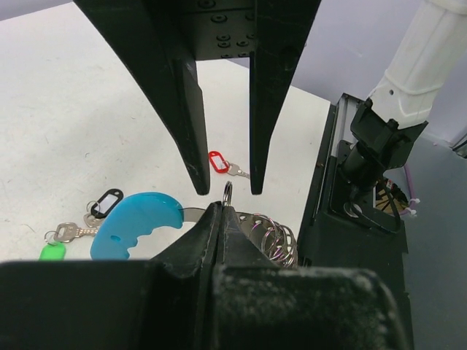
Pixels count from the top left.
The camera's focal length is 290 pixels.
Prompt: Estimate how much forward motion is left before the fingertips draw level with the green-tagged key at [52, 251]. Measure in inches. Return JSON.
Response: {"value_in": 1.8}

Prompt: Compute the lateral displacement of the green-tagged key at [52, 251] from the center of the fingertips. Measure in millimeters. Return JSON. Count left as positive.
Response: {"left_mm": 185}

